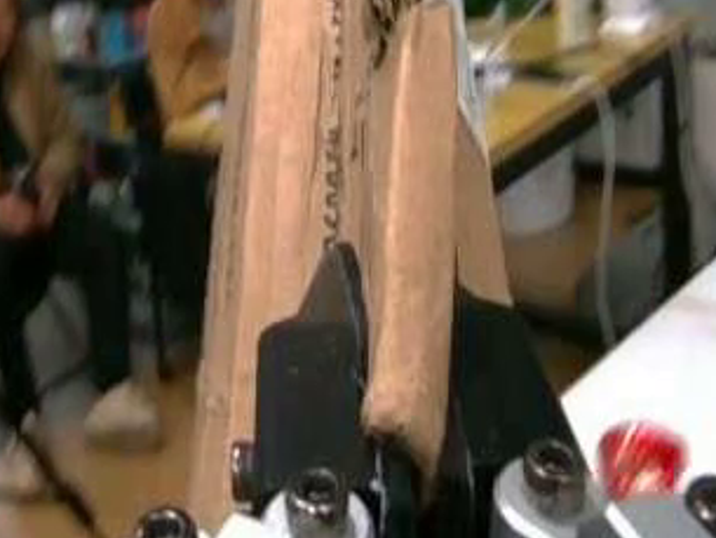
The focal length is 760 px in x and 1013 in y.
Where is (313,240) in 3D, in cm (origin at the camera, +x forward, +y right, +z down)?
(14.9, -0.9, -0.4)

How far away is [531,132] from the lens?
1336 mm

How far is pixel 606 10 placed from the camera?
5.498 feet

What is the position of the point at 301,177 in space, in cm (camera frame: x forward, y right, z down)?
(15.2, -1.1, -1.4)

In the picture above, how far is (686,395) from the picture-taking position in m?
0.61

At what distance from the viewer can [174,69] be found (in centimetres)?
196.8

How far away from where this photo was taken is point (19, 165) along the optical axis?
2262 mm

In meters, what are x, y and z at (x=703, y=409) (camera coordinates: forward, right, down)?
(0.596, 0.259, 0.080)

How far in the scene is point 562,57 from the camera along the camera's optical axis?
157.2cm

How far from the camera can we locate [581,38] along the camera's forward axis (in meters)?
1.59

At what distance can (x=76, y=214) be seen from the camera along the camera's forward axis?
2275 mm

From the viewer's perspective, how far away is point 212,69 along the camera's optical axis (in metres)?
1.97
